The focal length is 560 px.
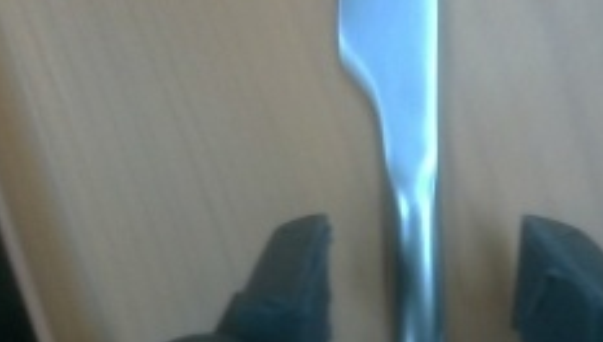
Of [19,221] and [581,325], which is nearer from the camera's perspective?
[581,325]

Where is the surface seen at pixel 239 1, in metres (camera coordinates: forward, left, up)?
(0.135, 0.013, 0.038)

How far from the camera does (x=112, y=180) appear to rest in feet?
0.46

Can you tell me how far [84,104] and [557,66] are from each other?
10.9 cm

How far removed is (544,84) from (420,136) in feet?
0.10

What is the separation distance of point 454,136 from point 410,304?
0.04 metres

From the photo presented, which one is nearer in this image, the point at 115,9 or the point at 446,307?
the point at 446,307

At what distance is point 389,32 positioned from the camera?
125mm

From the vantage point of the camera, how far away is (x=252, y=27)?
13.4 centimetres

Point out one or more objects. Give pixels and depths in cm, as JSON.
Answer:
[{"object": "knife", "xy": [402, 104], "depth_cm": 12.3}]

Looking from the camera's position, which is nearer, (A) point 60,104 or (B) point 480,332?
(B) point 480,332

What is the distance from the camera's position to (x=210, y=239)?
0.436ft

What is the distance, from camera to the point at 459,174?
121mm

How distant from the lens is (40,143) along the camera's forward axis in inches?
5.64

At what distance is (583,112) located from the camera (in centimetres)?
11.6

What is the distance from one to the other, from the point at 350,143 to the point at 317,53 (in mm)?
22

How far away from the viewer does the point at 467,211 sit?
0.12m

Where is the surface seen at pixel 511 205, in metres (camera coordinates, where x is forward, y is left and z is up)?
(0.119, -0.046, -0.008)
